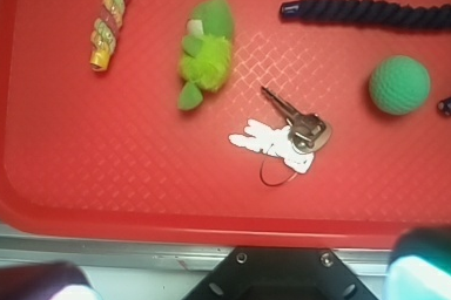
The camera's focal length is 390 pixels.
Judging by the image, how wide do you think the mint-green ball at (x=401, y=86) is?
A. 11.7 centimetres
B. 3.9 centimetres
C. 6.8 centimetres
B. 3.9 centimetres
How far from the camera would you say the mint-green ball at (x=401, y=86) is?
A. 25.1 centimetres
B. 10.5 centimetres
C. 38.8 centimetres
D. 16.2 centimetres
A. 25.1 centimetres
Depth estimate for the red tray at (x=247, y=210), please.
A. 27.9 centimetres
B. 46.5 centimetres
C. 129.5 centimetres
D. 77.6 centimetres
A. 27.9 centimetres
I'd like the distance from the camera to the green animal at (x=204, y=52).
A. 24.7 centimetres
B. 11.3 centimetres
A. 24.7 centimetres
